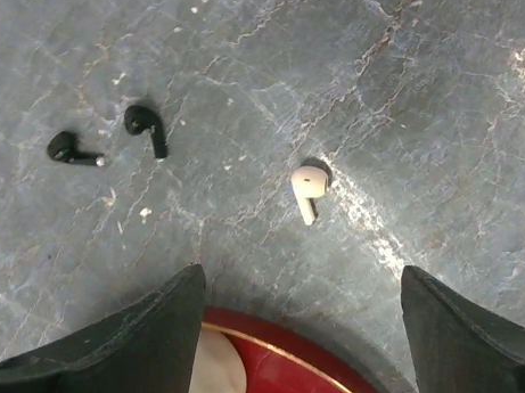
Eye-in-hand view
Determine if the end effector, advanced 3.7 inches along its pointing direction, would still be short of the white earbud. Write 1 for yes and 0 for no. -> 0
Please report the left/right offset of the white earbud from the gripper. Answer in a sentence. -> The horizontal offset in the image from the tool tip to the white earbud is 0.1 inches to the right.
